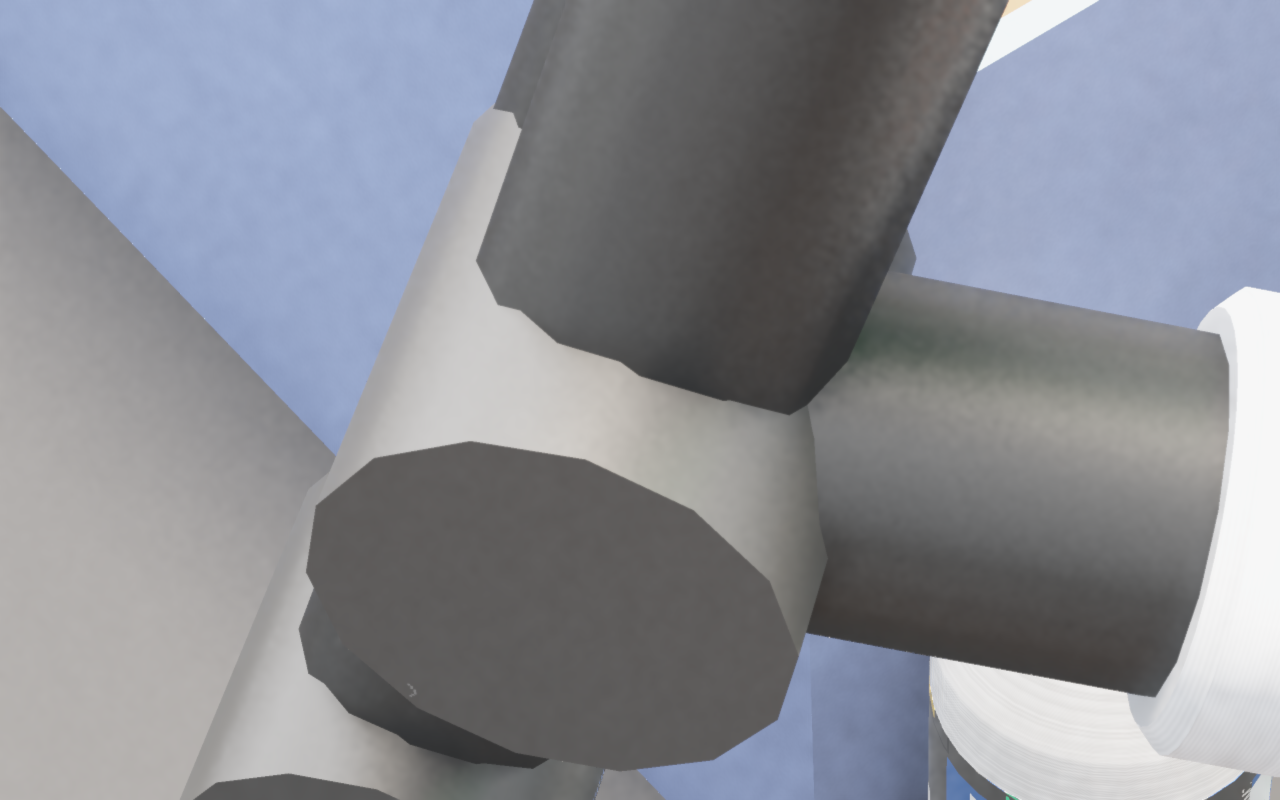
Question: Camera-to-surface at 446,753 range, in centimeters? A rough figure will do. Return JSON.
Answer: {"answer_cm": 55}

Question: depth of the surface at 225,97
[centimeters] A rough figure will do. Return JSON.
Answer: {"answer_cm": 79}

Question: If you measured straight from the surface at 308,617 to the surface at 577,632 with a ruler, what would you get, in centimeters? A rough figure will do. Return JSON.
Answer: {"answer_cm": 13}

